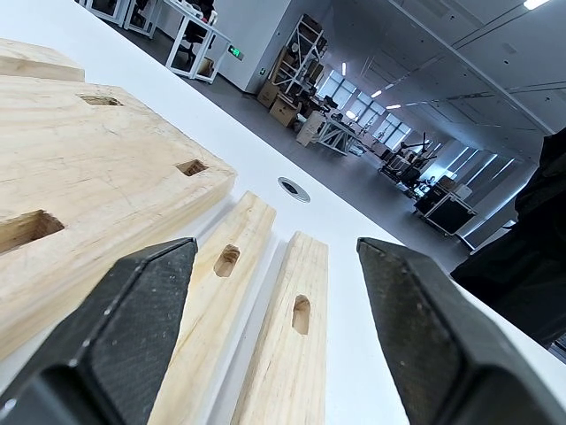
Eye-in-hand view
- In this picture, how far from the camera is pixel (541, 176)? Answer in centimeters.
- 89.9 centimeters.
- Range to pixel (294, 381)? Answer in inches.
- 4.8 inches.
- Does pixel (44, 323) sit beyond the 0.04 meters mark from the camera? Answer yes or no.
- Yes.
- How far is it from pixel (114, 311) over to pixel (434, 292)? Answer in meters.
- 0.070 meters.
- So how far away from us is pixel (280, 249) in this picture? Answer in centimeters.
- 24.8 centimeters.
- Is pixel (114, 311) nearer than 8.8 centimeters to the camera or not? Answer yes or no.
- Yes.
